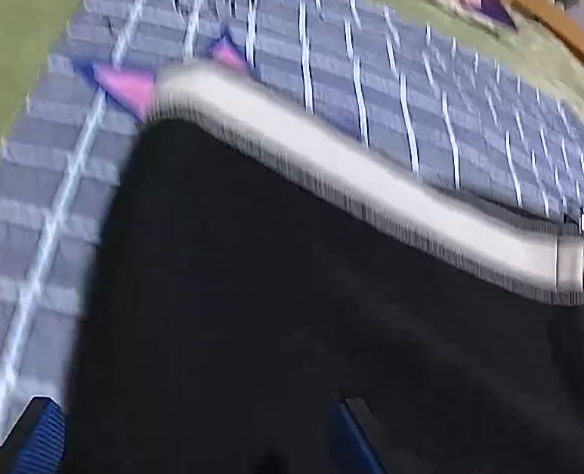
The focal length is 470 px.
1. camera to the spot at (140, 442) distance pls
No need to be exact.
Close to 0.13 metres.
2. Depth-wise, how much farther is the spot at (505, 203) than the spot at (101, 272)? No need to be exact.
Roughly 0.18 metres.
3. does the spot at (424, 439) exceed 0.37 metres in distance from the camera
True or false?
False
4. Depth reading at the spot at (64, 127)? No need to be exact.
Roughly 0.22 metres.
5. how far is it the spot at (101, 272) to the spot at (140, 442)
No need to be exact.
0.07 metres
6. Is it the spot at (146, 324) or the spot at (45, 460) that's farther from the camera?
The spot at (146, 324) lies farther out.
